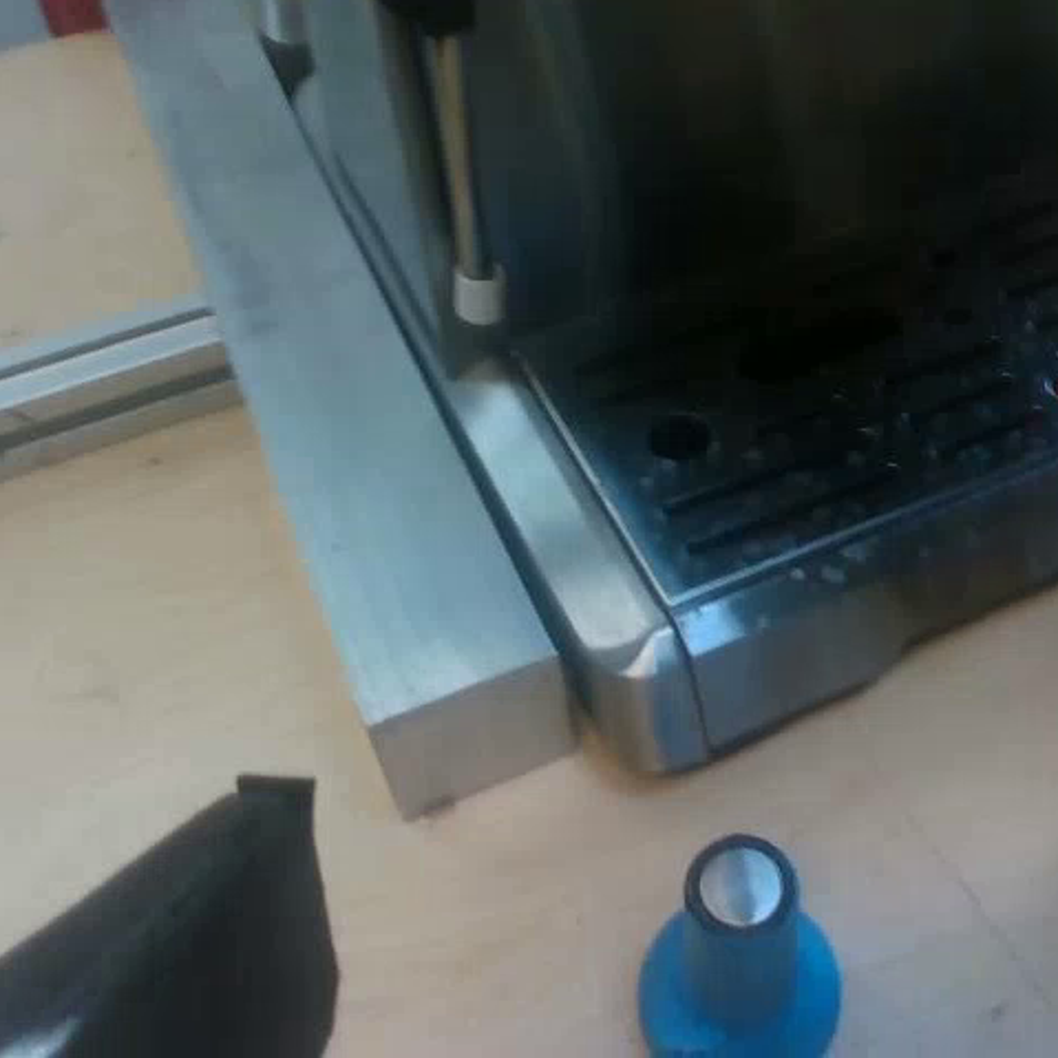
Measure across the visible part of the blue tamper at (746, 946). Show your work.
Physical size ≈ 4.5 cm
Edge pixels: (650, 946), (831, 946)
Size in the image = 831 - 650 = 181 px
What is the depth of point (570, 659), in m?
0.35
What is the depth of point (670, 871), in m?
0.36
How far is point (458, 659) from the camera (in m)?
0.34
